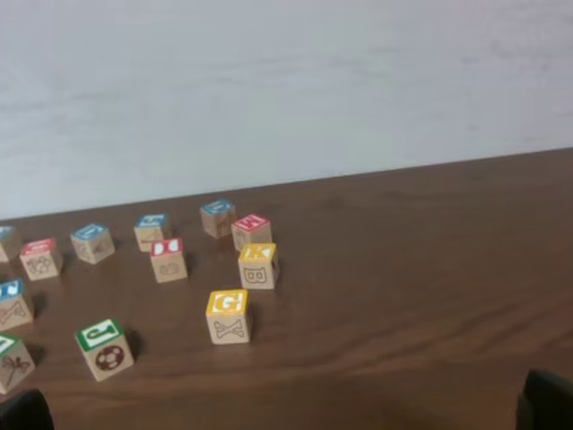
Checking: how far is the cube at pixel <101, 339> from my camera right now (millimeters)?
336 mm
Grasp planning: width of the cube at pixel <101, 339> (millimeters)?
29 mm
